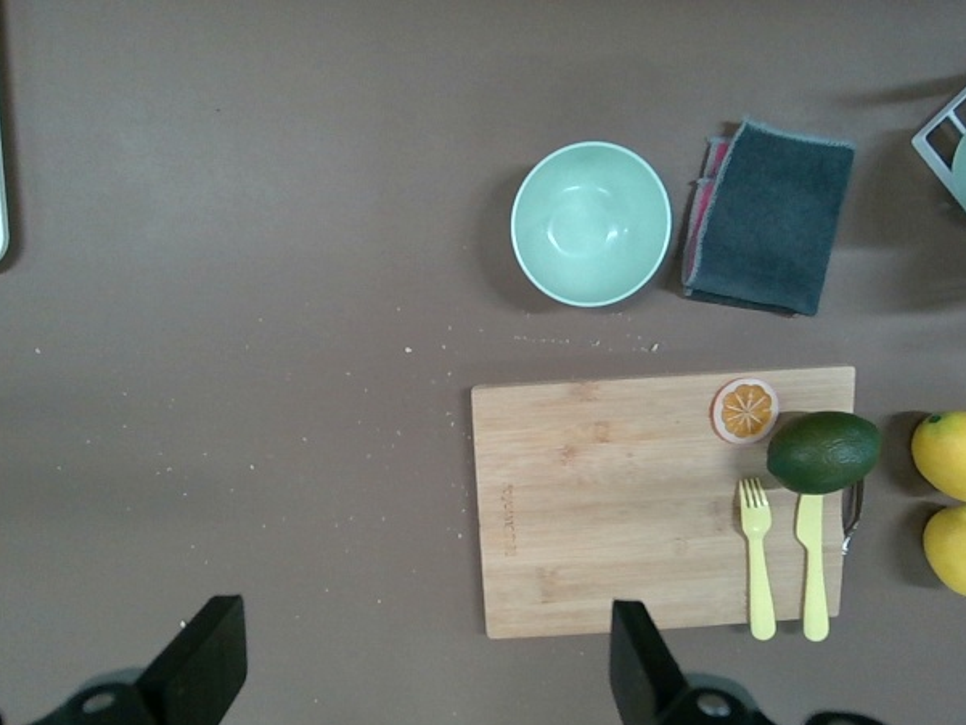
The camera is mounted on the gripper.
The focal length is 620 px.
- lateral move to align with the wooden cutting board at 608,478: right by 5 in
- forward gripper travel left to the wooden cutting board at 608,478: 15 in
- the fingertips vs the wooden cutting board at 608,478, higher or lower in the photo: lower
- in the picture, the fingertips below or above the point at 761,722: above
